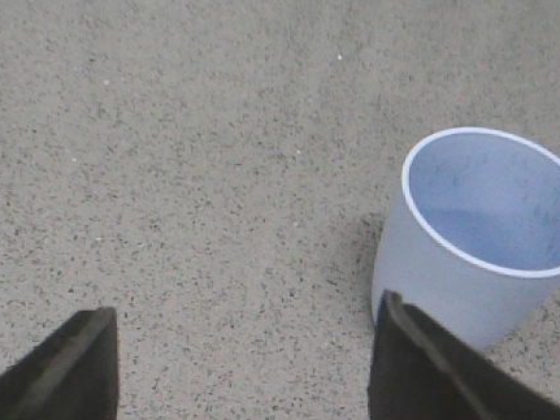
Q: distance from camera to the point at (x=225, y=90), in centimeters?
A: around 44.2 centimeters
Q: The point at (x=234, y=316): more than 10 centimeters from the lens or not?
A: yes
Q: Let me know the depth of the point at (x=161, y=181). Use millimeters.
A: around 382 millimeters
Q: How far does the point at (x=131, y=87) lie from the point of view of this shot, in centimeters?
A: around 43.2 centimeters
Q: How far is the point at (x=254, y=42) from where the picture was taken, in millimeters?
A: around 481 millimeters
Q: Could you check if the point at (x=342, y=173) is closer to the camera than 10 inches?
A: no
